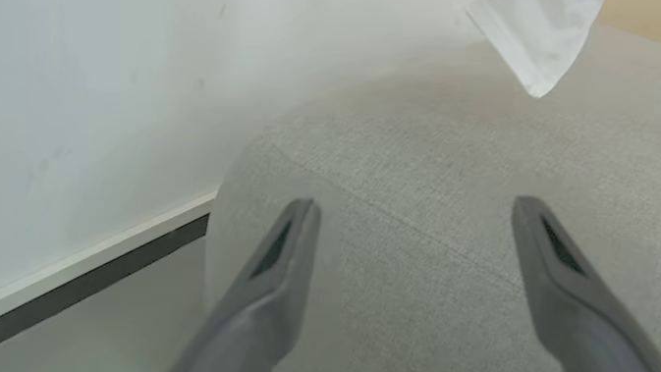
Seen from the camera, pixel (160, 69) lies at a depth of 59 cm.
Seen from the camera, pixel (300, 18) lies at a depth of 73 cm.
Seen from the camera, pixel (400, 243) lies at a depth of 35 cm.
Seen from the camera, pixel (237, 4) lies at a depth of 63 cm.
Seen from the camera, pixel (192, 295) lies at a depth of 69 cm.
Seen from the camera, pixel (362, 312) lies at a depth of 36 cm.
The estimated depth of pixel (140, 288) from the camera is 69 cm.
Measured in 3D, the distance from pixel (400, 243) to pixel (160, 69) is 39 cm.
